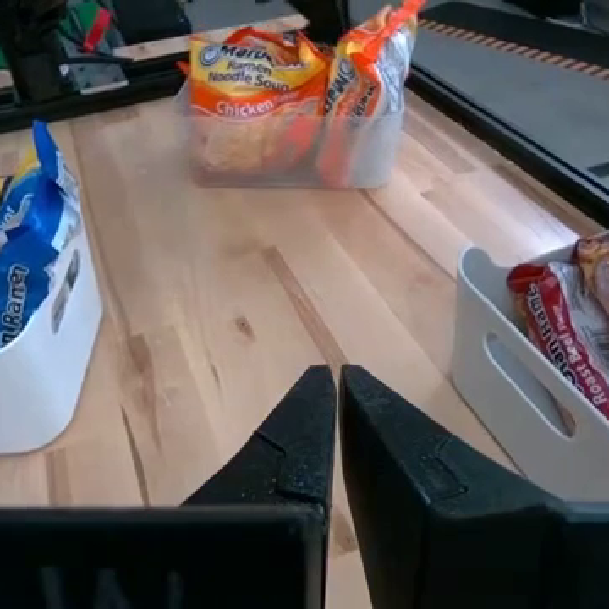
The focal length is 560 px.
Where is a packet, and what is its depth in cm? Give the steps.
Pixel: (369, 68)
Edges: (328, 85), (403, 98)
Size in pixels = sqrt((403 - 328)^2 + (98 - 85)^2) = 76 px
Actual size: about 5.7 cm
Depth = focal length * actual size / size in pixels = 560 * 5.7 / 76 = 42.0 cm
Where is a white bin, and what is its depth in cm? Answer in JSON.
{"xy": [587, 466], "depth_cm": 22.0}
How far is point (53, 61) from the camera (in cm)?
55.9
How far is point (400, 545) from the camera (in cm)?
6.9
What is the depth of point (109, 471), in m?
0.284
